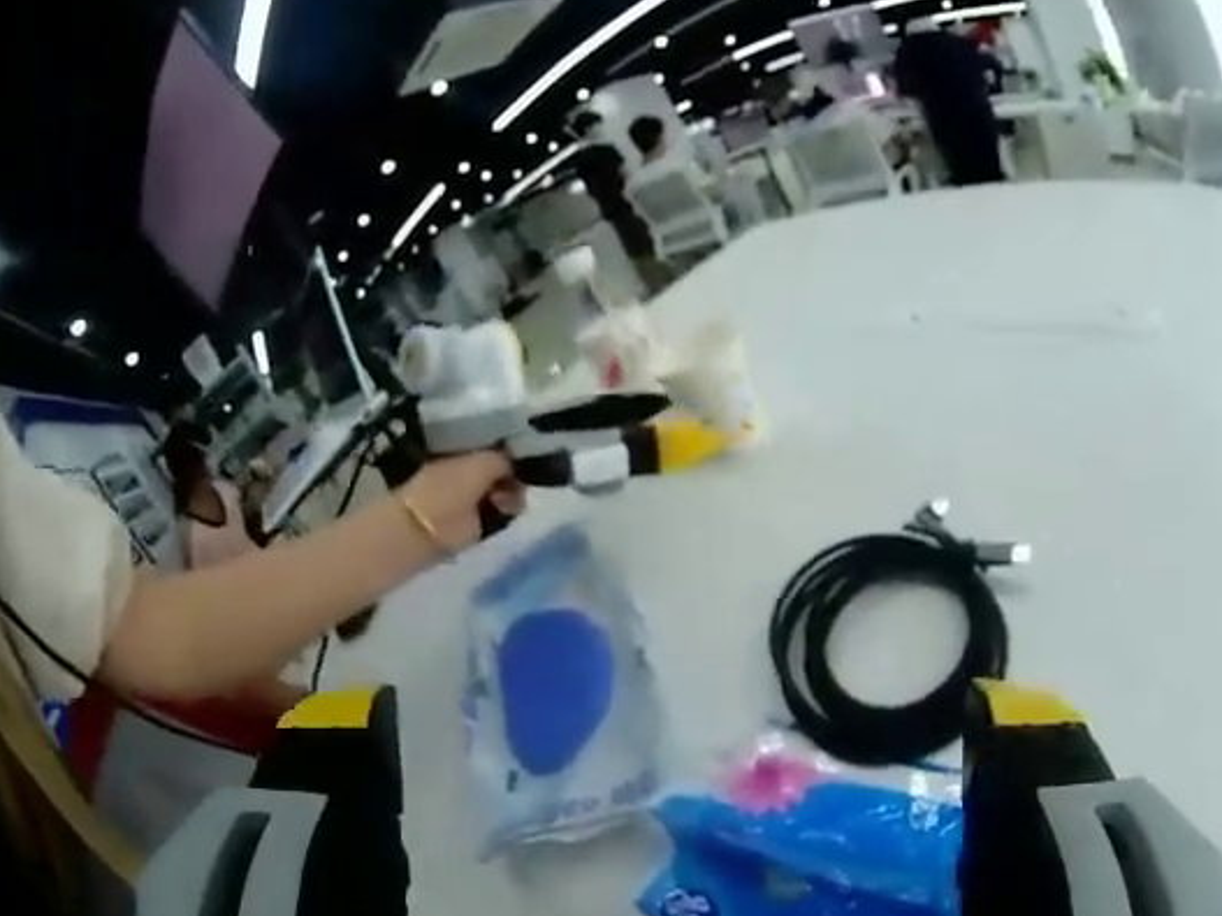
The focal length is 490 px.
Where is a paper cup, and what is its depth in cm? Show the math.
Location: (708, 383)
Edge pixels: (683, 407), (747, 375)
Span in the image = √((747 - 683)² + (407 - 375)²) = 72 px
Physical span ≈ 5.0 cm
Distance = focal length · physical span / span in the image = 490 · 5.0 / 72 = 34.0 cm
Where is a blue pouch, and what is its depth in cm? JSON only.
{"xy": [808, 882], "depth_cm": 11.1}
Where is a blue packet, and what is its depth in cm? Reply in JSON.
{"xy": [559, 706], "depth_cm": 23.9}
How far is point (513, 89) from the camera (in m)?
3.385
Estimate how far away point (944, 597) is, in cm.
19.9
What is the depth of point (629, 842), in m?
0.171
